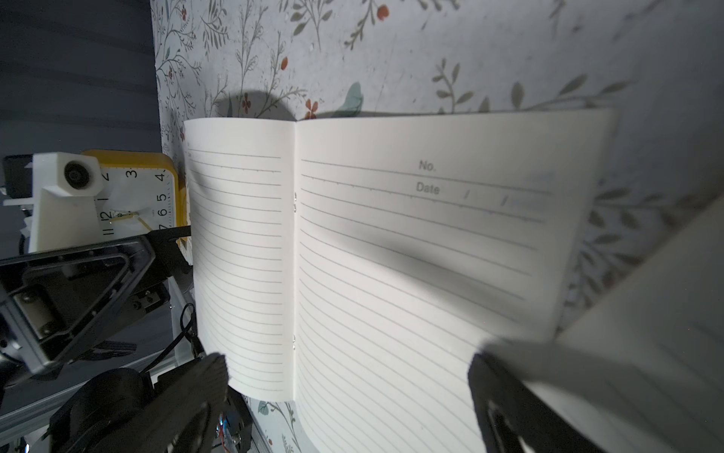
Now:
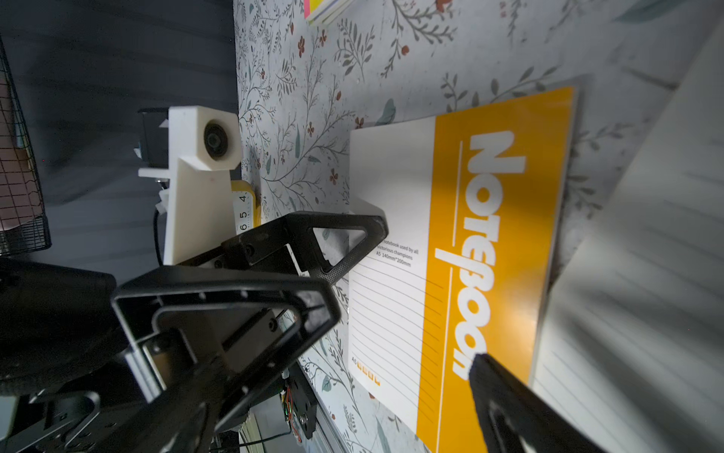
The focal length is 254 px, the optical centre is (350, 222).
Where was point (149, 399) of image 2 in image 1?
moved
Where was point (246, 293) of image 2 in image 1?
moved
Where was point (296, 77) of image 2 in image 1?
[228, 26]
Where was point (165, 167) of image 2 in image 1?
moved
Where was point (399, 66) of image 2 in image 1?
[373, 36]
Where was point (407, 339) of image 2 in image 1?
[361, 392]
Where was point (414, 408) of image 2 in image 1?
out of view
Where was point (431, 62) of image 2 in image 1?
[421, 39]
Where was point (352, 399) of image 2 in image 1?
[292, 432]
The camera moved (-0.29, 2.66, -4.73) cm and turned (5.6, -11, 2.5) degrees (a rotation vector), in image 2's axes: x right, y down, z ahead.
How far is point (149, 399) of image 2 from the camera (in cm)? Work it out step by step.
Same point in image 1: it moved, so can't triangulate
Depth by eye ~ 8.2 cm
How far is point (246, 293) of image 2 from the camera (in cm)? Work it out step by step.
Same point in image 1: it moved, so can't triangulate
Depth by eye ~ 8.1 cm
